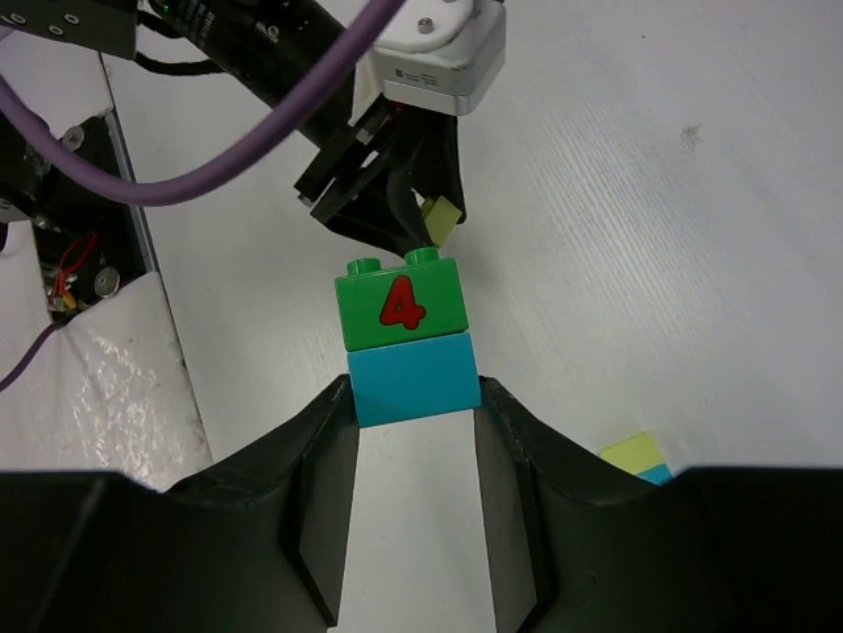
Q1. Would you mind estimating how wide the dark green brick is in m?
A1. Roughly 0.019 metres

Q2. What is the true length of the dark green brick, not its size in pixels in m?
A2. Roughly 0.031 metres

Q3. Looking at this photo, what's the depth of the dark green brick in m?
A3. Roughly 0.133 metres

